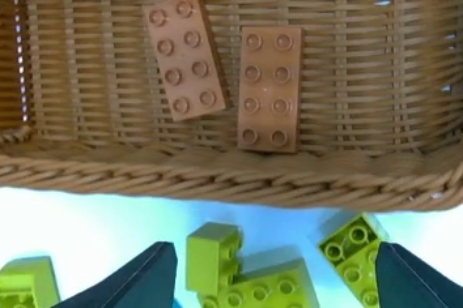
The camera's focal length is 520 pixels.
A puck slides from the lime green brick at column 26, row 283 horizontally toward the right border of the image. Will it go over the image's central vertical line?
Yes.
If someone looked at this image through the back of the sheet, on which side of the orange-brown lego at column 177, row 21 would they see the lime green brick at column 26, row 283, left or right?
Right.
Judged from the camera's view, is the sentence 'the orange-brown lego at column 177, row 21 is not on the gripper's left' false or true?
False.
